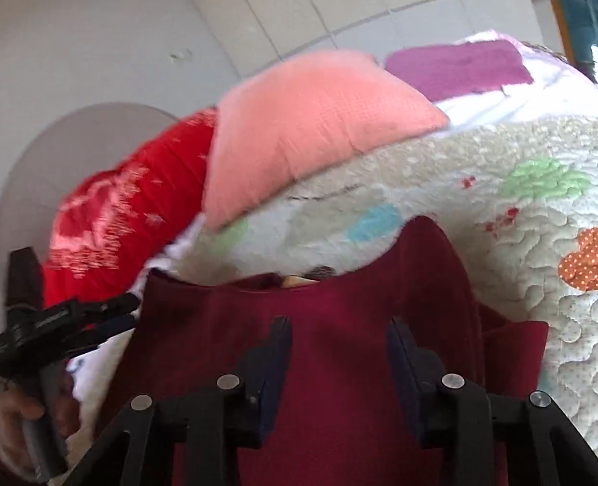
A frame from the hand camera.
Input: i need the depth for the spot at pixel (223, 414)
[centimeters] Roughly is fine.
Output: 6 cm
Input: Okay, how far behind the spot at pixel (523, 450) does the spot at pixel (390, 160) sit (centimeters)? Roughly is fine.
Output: 33 cm
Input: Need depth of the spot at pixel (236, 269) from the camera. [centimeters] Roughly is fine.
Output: 38 cm
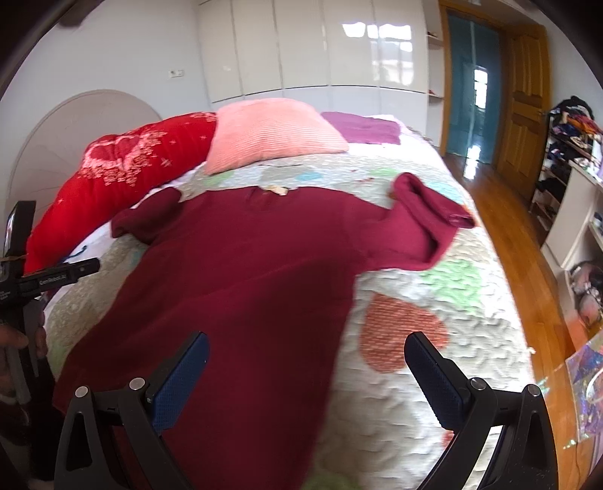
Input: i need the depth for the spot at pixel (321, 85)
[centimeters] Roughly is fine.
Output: 157 cm
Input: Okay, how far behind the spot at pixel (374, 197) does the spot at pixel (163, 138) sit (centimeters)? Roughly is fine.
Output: 17 cm
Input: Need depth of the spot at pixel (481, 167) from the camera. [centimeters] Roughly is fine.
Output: 210 cm
